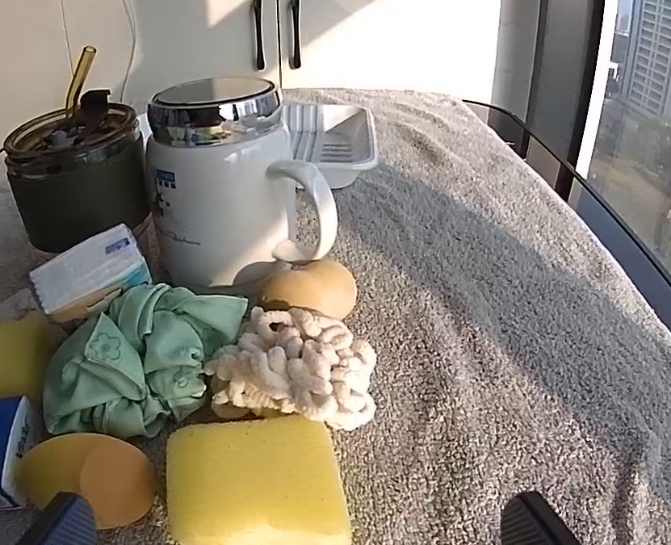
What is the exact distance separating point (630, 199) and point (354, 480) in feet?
3.310

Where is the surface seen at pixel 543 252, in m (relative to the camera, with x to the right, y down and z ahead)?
(0.161, -0.020, 0.360)

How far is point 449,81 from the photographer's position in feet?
2.761

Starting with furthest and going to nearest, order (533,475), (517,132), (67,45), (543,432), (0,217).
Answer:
(67,45), (517,132), (0,217), (543,432), (533,475)

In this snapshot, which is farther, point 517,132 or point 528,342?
point 517,132

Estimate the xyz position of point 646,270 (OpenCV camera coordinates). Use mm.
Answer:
(263, -12, 361)

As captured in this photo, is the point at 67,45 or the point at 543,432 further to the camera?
the point at 67,45

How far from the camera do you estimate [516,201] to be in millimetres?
434

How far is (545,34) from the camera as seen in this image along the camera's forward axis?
28.80 inches

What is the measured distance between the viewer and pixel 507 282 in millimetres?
318

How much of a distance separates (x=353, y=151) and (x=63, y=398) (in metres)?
0.374

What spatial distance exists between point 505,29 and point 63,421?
89.5 centimetres

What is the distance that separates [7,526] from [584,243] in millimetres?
436

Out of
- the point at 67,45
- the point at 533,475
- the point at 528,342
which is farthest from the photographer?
the point at 67,45

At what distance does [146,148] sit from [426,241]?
0.668ft

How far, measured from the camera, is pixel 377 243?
356 mm

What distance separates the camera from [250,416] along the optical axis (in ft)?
0.684

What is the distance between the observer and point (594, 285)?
0.321m

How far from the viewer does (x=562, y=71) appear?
2.505ft

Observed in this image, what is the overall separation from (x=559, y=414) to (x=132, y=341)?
21.0cm

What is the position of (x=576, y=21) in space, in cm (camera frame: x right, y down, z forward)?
(41.5, -44.8, 70.5)

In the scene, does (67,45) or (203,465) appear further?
(67,45)

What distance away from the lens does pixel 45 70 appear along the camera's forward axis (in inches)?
30.09
